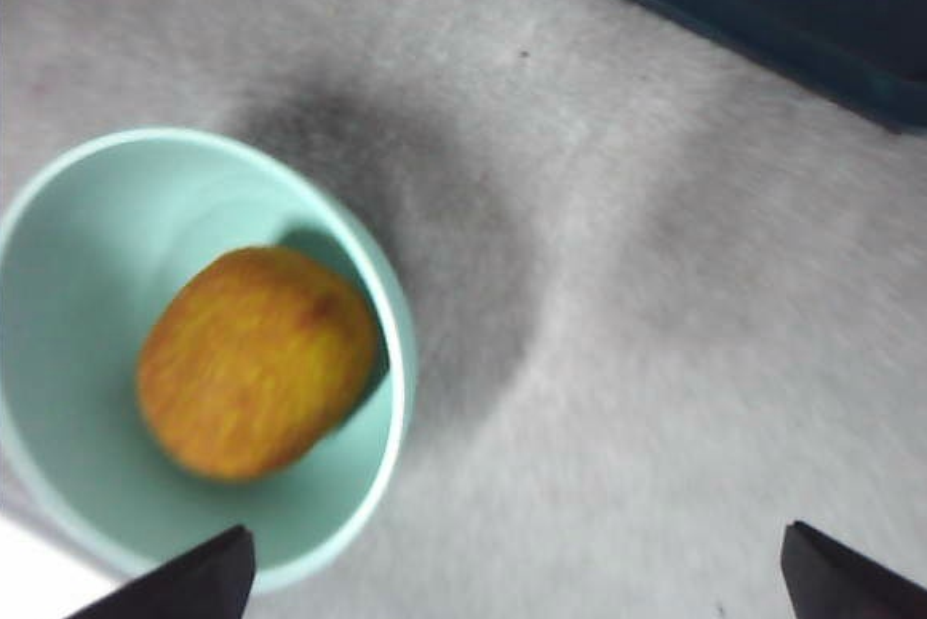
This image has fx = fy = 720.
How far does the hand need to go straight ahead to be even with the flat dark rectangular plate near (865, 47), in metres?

Depth-wise, along the approach, the flat dark rectangular plate near (865, 47) lies in front of the fingers by 0.103 metres.

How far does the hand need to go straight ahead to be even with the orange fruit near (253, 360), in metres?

Depth-wise, along the approach, the orange fruit near (253, 360) lies in front of the fingers by 0.078 metres.

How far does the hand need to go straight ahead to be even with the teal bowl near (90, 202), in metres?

Depth-wise, along the approach, the teal bowl near (90, 202) lies in front of the fingers by 0.093 metres.

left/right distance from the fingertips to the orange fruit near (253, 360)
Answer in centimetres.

Relative to the jaws, the side-to-side position of the orange fruit near (253, 360) is 7.2 centimetres to the left.

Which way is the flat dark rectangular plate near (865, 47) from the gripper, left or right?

Horizontally, the flat dark rectangular plate near (865, 47) is offset from the gripper to the right.

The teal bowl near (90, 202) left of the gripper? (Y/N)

Y.

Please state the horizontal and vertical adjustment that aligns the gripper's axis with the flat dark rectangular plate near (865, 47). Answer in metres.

The in-plane displacement from the gripper axis to the flat dark rectangular plate near (865, 47) amounts to 0.090 metres to the right and 0.083 metres up.

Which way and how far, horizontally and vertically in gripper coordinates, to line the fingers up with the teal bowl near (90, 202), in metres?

The in-plane displacement from the gripper axis to the teal bowl near (90, 202) amounts to 0.115 metres to the left and 0.045 metres up.

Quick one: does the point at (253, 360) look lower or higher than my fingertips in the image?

The point at (253, 360) is higher in the image.

